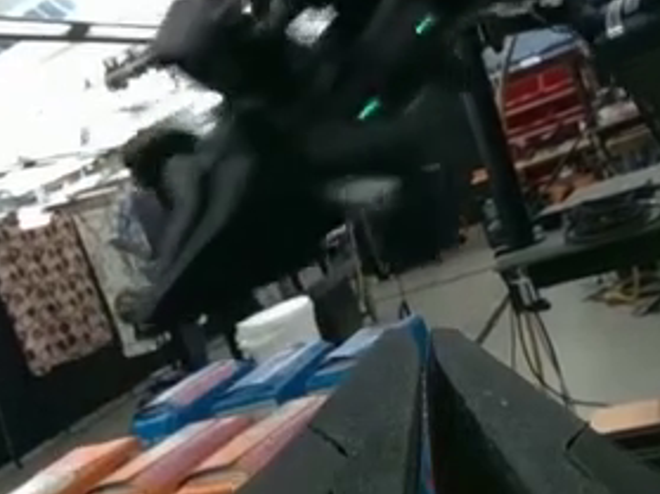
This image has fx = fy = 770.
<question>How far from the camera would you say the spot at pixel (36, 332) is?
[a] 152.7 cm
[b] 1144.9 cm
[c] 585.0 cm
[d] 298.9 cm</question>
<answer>c</answer>
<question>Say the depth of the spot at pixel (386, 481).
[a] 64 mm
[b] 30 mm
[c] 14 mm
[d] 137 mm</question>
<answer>a</answer>
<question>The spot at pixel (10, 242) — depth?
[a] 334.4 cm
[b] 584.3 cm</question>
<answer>b</answer>
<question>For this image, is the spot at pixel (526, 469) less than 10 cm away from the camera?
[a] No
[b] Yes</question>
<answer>b</answer>
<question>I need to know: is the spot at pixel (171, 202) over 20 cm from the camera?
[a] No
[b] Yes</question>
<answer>b</answer>
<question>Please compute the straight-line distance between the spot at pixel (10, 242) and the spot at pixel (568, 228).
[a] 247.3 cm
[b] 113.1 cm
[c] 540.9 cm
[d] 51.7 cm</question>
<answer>c</answer>
